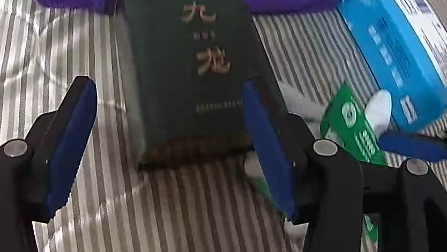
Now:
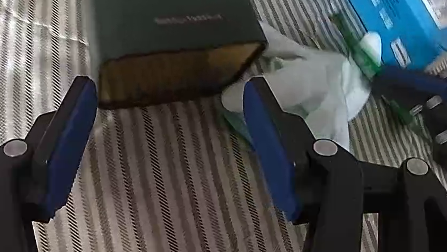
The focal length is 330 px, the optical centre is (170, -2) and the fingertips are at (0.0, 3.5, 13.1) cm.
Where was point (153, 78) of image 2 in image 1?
[186, 148]
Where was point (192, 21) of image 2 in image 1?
[227, 107]
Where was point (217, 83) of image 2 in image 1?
[243, 147]
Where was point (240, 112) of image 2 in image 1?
[262, 173]
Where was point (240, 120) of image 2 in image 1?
[261, 182]
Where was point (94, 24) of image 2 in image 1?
[139, 109]
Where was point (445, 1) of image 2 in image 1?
out of view
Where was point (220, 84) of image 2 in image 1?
[245, 147]
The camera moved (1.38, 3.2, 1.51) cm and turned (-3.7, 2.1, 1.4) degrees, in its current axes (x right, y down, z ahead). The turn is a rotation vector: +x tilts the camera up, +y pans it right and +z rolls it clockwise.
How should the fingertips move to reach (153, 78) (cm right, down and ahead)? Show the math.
Match in image 1: (186, 148)
Lens distortion: too large to triangulate
Depth by eye ≈ 14.9 cm
Right of the camera = (x - centre x) * depth / focal length = (153 - 170) * 14.9 / 330 = -0.8 cm
Down from the camera = (y - centre y) * depth / focal length = (78 - (-2)) * 14.9 / 330 = 3.6 cm
Offset = (right, down, depth) - fingertips = (-0.8, 3.6, 14.9) - (0.0, 3.5, 13.1) = (-0.8, 0.1, 1.8) cm
Is that point where the fingertips would close? no
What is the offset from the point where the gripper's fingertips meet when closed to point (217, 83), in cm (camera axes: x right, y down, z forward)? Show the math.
Match in image 1: (243, 147)
Lens distortion: too large to triangulate
Depth by eye ≈ 17.6 cm
Right of the camera ≈ 2.6 cm
Down from the camera ≈ 4.7 cm
Offset = (right, down, depth) - fingertips = (2.6, 4.7, 17.6) - (0.0, 3.5, 13.1) = (2.6, 1.2, 4.5) cm
Is that point where the fingertips would close? no
